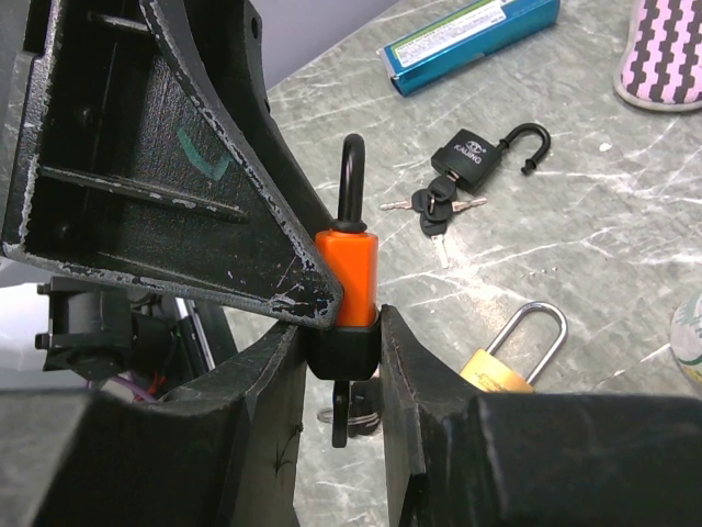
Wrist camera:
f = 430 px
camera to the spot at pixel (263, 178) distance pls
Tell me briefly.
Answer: In this image, the depth of the spot at pixel (263, 178) is roughly 4.4in.
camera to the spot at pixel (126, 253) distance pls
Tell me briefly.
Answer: In this image, the depth of the spot at pixel (126, 253) is roughly 4.5in.
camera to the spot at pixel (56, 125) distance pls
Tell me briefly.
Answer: In this image, the depth of the spot at pixel (56, 125) is roughly 4.0in.
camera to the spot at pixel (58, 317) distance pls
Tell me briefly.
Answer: In this image, the depth of the spot at pixel (58, 317) is roughly 14.2in.
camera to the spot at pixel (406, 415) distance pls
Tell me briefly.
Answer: In this image, the depth of the spot at pixel (406, 415) is roughly 2.4in.
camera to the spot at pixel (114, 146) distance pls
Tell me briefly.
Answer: In this image, the depth of the spot at pixel (114, 146) is roughly 4.4in.
